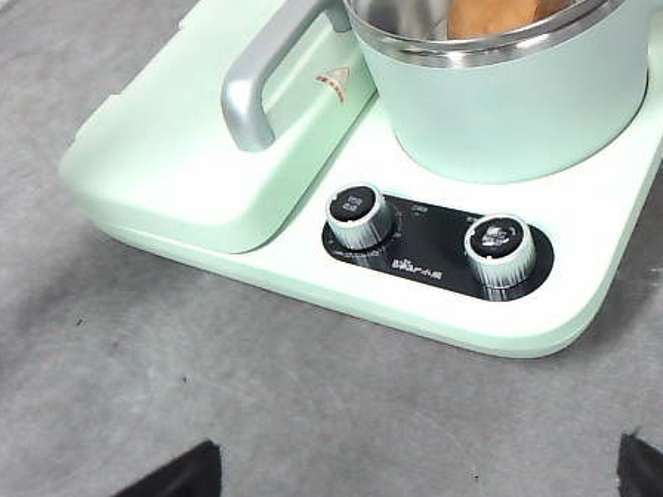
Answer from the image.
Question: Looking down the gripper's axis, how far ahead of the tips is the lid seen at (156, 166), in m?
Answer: 0.300 metres more.

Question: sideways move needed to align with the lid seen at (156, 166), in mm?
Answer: Something like 158 millimetres to the left.

